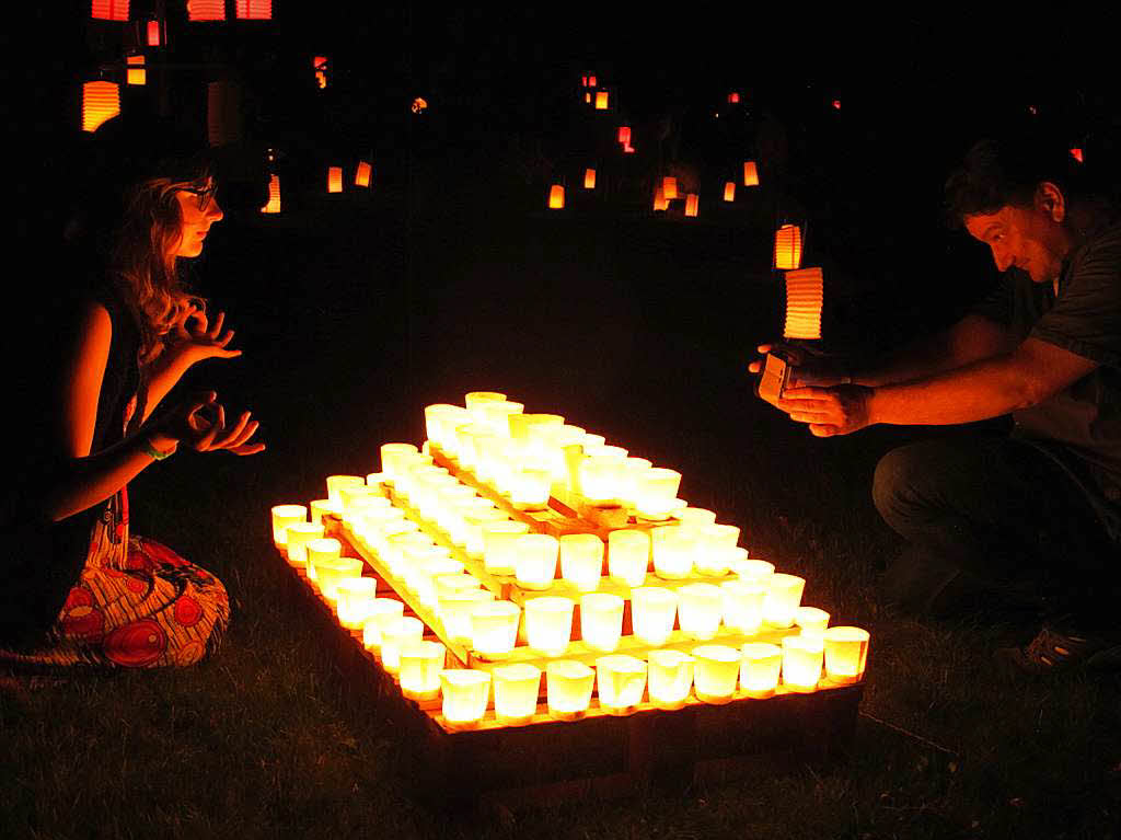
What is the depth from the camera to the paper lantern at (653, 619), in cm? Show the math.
Edge pixels: (653, 587), (653, 644)
True size parallel to the image plane ≈ 14.1 cm
Size in the image = 644 - 587 = 57 px
Focal length ≈ 1350 px
Distance from the camera = focal length × true size / size in the image = 1350 × 14.1 / 57 = 333.9 cm
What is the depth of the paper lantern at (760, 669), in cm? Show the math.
Edge pixels: (760, 642), (760, 695)
True size parallel to the image plane ≈ 12.9 cm
Size in the image = 695 - 642 = 53 px
Distance from the camera = focal length × true size / size in the image = 1350 × 12.9 / 53 = 328.6 cm
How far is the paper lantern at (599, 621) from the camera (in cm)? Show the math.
Edge pixels: (601, 592), (601, 651)
True size parallel to the image plane ≈ 14.4 cm
Size in the image = 651 - 592 = 59 px
Distance from the camera = focal length × true size / size in the image = 1350 × 14.4 / 59 = 329.5 cm
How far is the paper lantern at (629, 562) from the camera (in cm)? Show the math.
Edge pixels: (629, 529), (629, 586)
True size parallel to the image plane ≈ 14.9 cm
Size in the image = 586 - 529 = 57 px
Distance from the camera = focal length × true size / size in the image = 1350 × 14.9 / 57 = 352.9 cm
